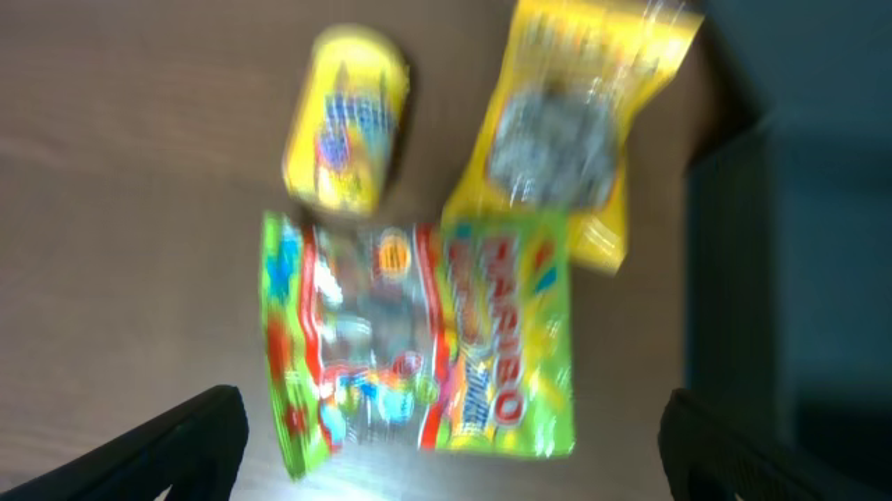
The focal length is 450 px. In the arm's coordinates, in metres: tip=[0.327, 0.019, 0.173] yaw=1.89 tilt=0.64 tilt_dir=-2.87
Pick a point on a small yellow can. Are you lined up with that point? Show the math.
Small yellow can: at (336, 162)
Where the gripper would land if lowered straight down: (438, 362)
Gap right in the picture ≈ -0.055 m
Gap up in the picture ≈ 0.107 m
Picture right, in the arm's axes = (cos(yaw), sin(yaw)) = (cos(1.89), sin(1.89)) = (-0.314, 0.949)
Picture up, in the arm's axes = (-sin(yaw), cos(yaw)) = (-0.949, -0.314)
Move = gap right × picture right + gap up × picture up = -0.055 × (-0.314, 0.949) + 0.107 × (-0.949, -0.314) = (-0.084, -0.086) m
Target = tip + move = (0.327, 0.019) + (-0.084, -0.086) = (0.243, -0.067) m
Distance to move = √((-0.084)² + (-0.086)²) = 0.120 m
Lined up (within 0.02 m)? 0.120 ≥ 0.02, so no
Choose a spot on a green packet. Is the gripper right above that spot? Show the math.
Green packet: at (416, 313)
Where the gripper would land if lowered straight down: (438, 362)
Gap right in the picture ≈ -0.013 m
Gap up in the picture ≈ 0.027 m
Picture right, in the arm's axes = (cos(yaw), sin(yaw)) = (cos(1.89), sin(1.89)) = (-0.314, 0.949)
Picture up, in the arm's axes = (-sin(yaw), cos(yaw)) = (-0.949, -0.314)
Move = gap right × picture right + gap up × picture up = -0.013 × (-0.314, 0.949) + 0.027 × (-0.949, -0.314) = (-0.022, -0.021) m
Target = tip + move = (0.327, 0.019) + (-0.022, -0.021) = (0.305, -0.002) m
Distance to move = √((-0.022)² + (-0.021)²) = 0.030 m
Lined up (within 0.02 m)? 0.030 ≥ 0.02, so no
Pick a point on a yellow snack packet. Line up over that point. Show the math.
Yellow snack packet: at (595, 50)
Where the gripper would land if lowered straight down: (438, 362)
Gap right in the picture ≈ 0.097 m
Gap up in the picture ≈ 0.190 m
Picture right, in the arm's axes = (cos(yaw), sin(yaw)) = (cos(1.89), sin(1.89)) = (-0.314, 0.949)
Picture up, in the arm's axes = (-sin(yaw), cos(yaw)) = (-0.949, -0.314)
Move = gap right × picture right + gap up × picture up = 0.097 × (-0.314, 0.949) + 0.190 × (-0.949, -0.314) = (-0.211, 0.032) m
Target = tip + move = (0.327, 0.019) + (-0.211, 0.032) = (0.116, 0.051) m
Distance to move = √((-0.211)² + 0.032²) = 0.213 m
Lined up before the move (within 0.02 m)? 0.213 ≥ 0.02, so no
